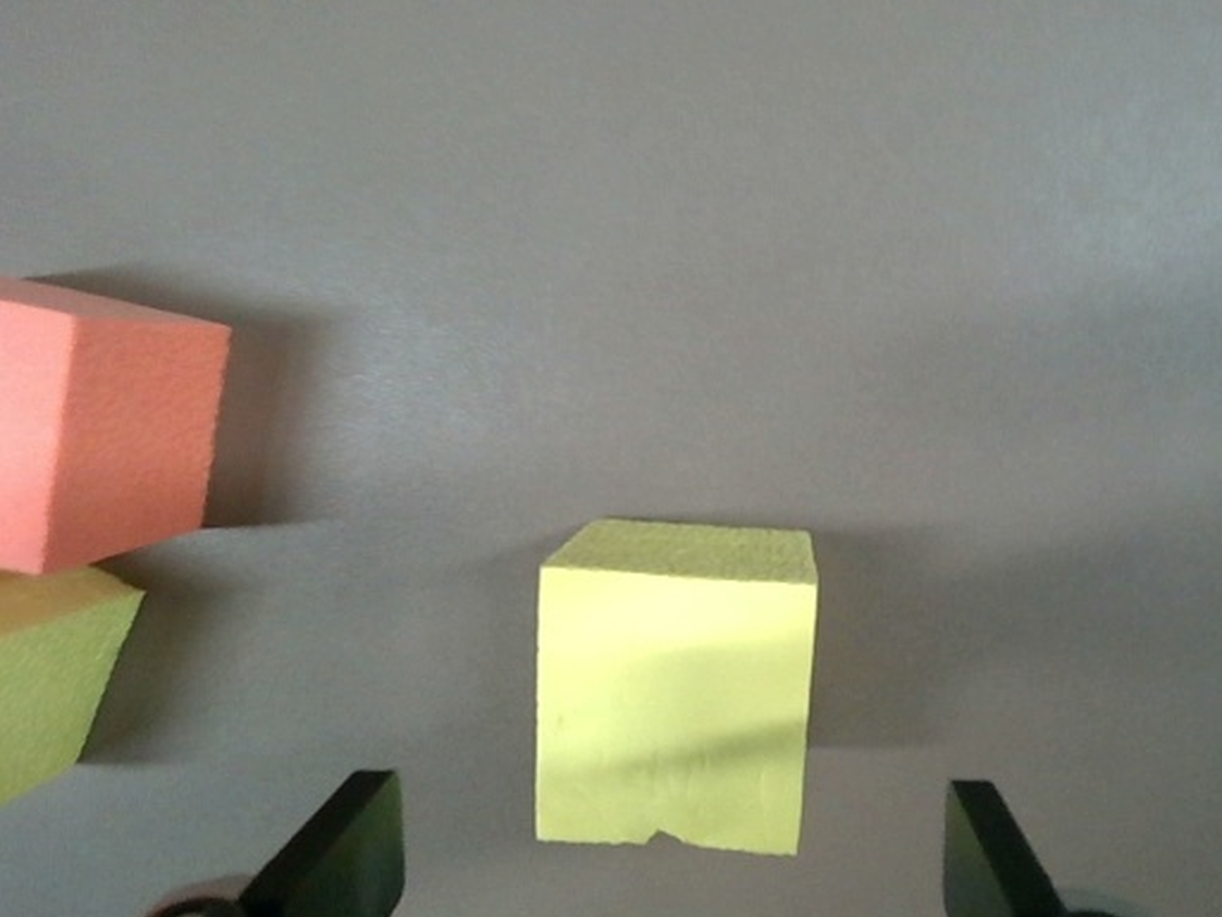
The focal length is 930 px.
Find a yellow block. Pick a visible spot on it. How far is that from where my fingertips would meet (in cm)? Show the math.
Where the fingertips would meet: at (675, 828), depth ≈ 16.4 cm
Yellow block: at (681, 684), depth ≈ 19.9 cm
Ahead = object depth - fingertip depth = 19.9 - 16.4 = 3.5 cm
Right of the fingertips ≈ -0.1 cm
Down from the fingertips ≈ -1.8 cm
Total distance = √(ahead² + right² + down²) = √(3.5² + (-0.1)² + (-1.8)²) = 3.9 cm
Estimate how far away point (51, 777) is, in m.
0.263
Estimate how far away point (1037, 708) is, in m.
0.255
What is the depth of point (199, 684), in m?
0.268
